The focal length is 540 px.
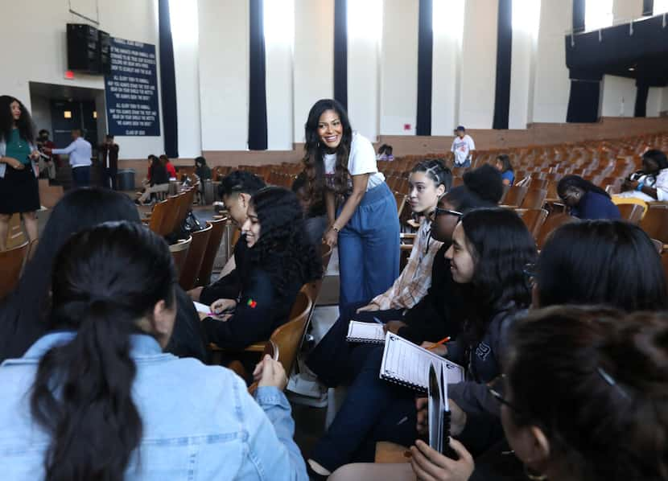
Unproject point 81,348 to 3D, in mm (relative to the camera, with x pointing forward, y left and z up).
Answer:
(718, 338, -145)

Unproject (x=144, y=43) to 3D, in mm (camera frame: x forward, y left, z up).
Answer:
(11227, 3976, 4128)

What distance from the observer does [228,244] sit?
4.55 metres

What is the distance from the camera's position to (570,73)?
1670 centimetres

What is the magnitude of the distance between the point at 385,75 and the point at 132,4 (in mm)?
6552

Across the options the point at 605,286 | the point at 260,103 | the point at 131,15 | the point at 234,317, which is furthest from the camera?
the point at 260,103

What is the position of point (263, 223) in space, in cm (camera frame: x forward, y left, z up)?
(200, 26, 6)

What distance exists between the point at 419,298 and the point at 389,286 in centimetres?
63

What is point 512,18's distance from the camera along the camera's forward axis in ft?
50.9

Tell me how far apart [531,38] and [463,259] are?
54.2 ft

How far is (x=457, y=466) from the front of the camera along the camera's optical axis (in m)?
1.13

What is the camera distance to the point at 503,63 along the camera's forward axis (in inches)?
613

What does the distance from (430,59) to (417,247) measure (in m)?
13.4

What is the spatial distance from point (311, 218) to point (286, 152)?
10552 mm

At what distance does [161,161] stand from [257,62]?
4823 mm

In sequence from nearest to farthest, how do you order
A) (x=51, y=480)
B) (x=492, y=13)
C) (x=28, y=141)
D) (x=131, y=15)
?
(x=51, y=480)
(x=28, y=141)
(x=131, y=15)
(x=492, y=13)

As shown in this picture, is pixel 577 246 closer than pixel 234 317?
Yes

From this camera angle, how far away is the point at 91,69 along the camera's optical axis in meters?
9.45

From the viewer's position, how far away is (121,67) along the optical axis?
10.8 metres

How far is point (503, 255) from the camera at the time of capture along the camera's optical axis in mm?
1551

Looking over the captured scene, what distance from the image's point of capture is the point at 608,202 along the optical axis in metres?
3.23

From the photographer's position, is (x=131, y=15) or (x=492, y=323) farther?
(x=131, y=15)
